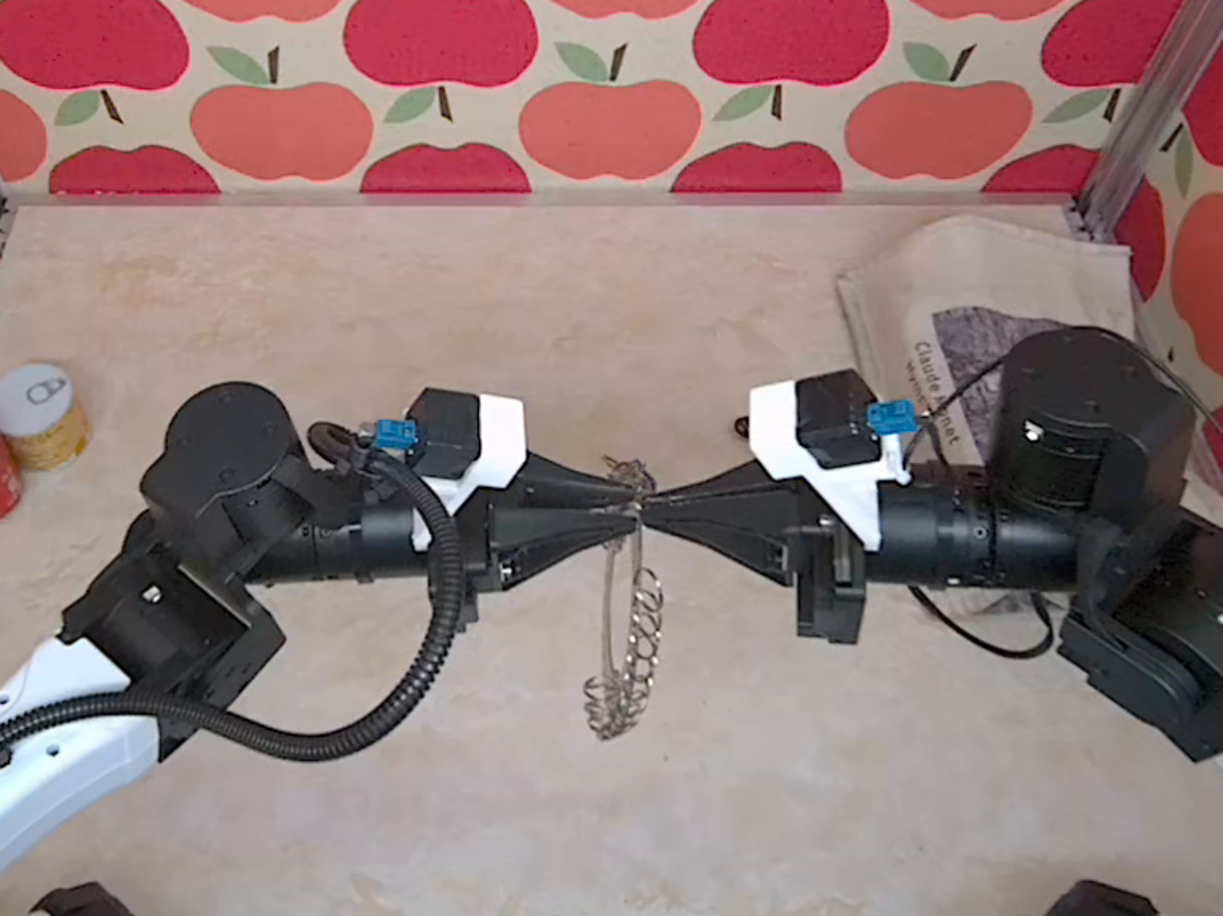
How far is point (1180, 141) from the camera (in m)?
1.142
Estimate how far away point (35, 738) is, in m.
0.489
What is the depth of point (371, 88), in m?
1.182
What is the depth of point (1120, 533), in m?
0.469
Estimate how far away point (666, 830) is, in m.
0.829
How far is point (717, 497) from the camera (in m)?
0.557
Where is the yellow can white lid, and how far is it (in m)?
(35, 406), 1.012 m
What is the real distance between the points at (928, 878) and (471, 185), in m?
0.773
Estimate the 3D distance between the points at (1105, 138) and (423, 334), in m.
0.729
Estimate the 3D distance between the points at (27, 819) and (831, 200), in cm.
102.0
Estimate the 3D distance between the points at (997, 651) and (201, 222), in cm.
89.2
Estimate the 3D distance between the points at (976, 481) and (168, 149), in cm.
94.3
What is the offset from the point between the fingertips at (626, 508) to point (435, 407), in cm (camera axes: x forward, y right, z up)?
0.2, -9.7, 5.0
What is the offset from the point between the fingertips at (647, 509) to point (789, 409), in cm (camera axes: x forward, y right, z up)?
-9.6, 4.5, 5.8
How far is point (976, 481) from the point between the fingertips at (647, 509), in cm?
15.1
